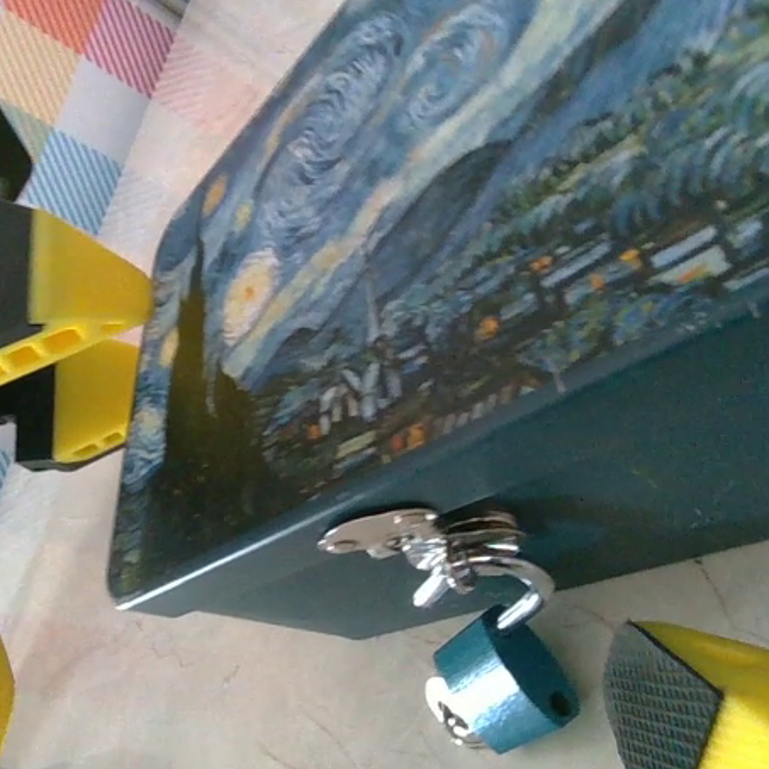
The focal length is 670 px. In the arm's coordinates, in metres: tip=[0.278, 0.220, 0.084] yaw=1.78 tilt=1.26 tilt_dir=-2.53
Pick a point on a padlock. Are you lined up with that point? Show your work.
Padlock: at (505, 693)
Where the gripper would land if lowered vertically: (569, 713)
Error right in the image ≈ -0.009 m
Error up in the image ≈ 0.004 m
Image right, in the arm's axes = (cos(yaw), sin(yaw)) = (cos(1.78), sin(1.78)) = (-0.208, 0.978)
Image up, in the arm's axes = (-sin(yaw), cos(yaw)) = (-0.978, -0.208)
Move = error right * image right + error up * image up = -0.009 * (-0.208, 0.978) + 0.004 * (-0.978, -0.208) = (-0.002, -0.010) m
Target = tip + move = (0.278, 0.220) + (-0.002, -0.010) = (0.276, 0.210) m
Length of the move = sqrt((-0.002)^2 + (-0.010)^2) = 0.010 m
Lined up (within 0.02 m)? 0.010 < 0.02, so yes
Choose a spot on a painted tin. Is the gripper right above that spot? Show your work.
Painted tin: at (527, 223)
Where the gripper would land if lowered vertically: (569, 713)
Error right in the image ≈ 0.048 m (as if seen from straight overhead; perspective puts the point's pixel left of the landing spot)
Error up in the image ≈ 0.047 m
Image right, in the arm's axes = (cos(yaw), sin(yaw)) = (cos(1.78), sin(1.78)) = (-0.208, 0.978)
Image up, in the arm's axes = (-sin(yaw), cos(yaw)) = (-0.978, -0.208)
Move = error right * image right + error up * image up = 0.048 * (-0.208, 0.978) + 0.047 * (-0.978, -0.208) = (-0.056, 0.037) m
Target = tip + move = (0.278, 0.220) + (-0.056, 0.037) = (0.222, 0.257) m
Length of the move = sqrt((-0.056)^2 + 0.037^2) = 0.067 m
Lined up (within 0.02 m)? 0.067 >= 0.02, so no
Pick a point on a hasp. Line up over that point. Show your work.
Hasp: at (416, 535)
Where the gripper would land if lowered vertically: (569, 713)
Error right in the image ≈ 0.008 m (as if seen from straight overhead; perspective puts the point's pixel left of the landing spot)
Error up in the image ≈ 0.021 m
Image right, in the arm's axes = (cos(yaw), sin(yaw)) = (cos(1.78), sin(1.78)) = (-0.208, 0.978)
Image up, in the arm's axes = (-sin(yaw), cos(yaw)) = (-0.978, -0.208)
Move = error right * image right + error up * image up = 0.008 * (-0.208, 0.978) + 0.021 * (-0.978, -0.208) = (-0.022, 0.003) m
Target = tip + move = (0.278, 0.220) + (-0.022, 0.003) = (0.256, 0.223) m
Length of the move = sqrt((-0.022)^2 + 0.003^2) = 0.022 m
Already lined up (within 0.02 m)? 0.022 >= 0.02, so no
